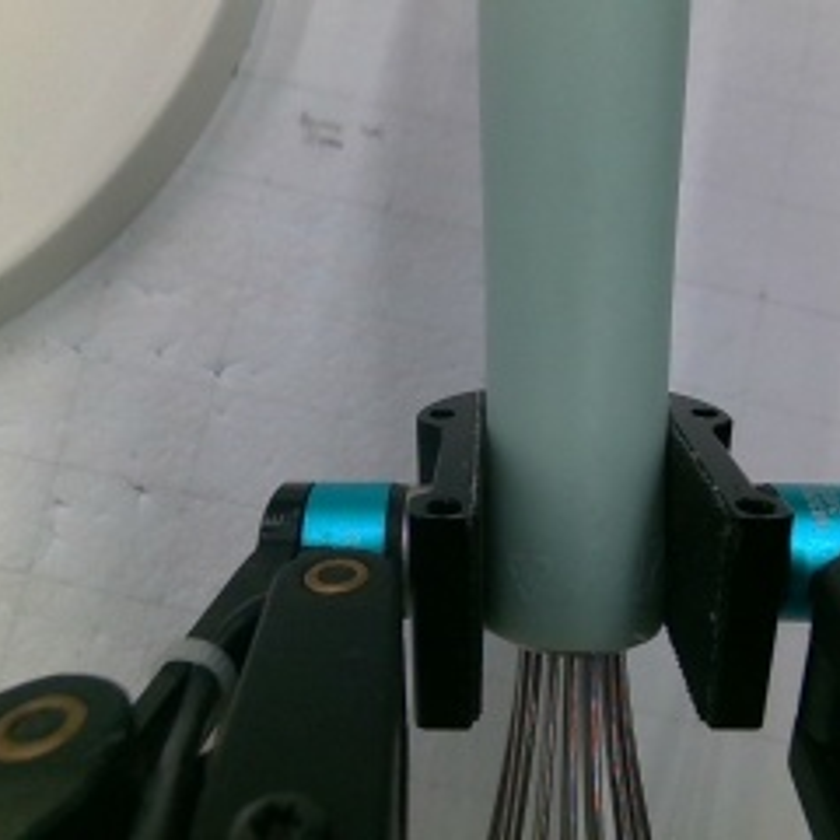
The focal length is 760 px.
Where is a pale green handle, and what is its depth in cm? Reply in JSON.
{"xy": [582, 57], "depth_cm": 7.0}
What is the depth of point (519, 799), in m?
0.091
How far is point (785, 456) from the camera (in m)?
0.141
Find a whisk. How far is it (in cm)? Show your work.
Location: (568, 778)
Opposite edges: (509, 745), (635, 745)
Apparent span = 635 − 509 = 126 px
Actual span ≈ 1.5 cm
Distance from the camera = focal length × actual span ÷ apparent span = 760 × 1.5 ÷ 126 = 9.0 cm
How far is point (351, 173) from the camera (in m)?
0.141
